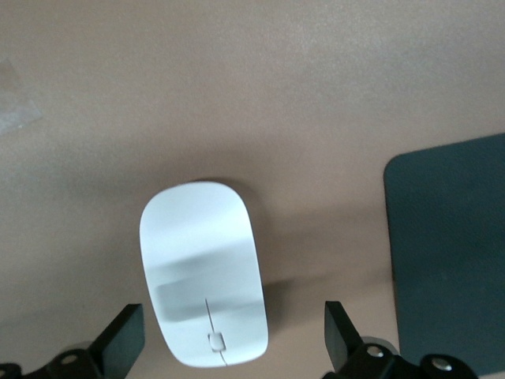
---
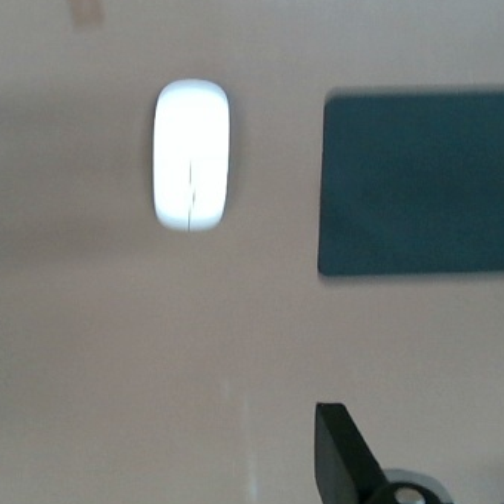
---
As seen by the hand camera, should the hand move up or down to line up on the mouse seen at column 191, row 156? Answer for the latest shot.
up
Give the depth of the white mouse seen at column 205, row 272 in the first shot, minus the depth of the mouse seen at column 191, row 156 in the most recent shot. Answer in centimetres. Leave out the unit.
-29.0
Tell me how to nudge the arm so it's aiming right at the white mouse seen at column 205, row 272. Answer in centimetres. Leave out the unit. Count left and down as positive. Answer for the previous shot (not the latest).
(+1.5, -2.3)
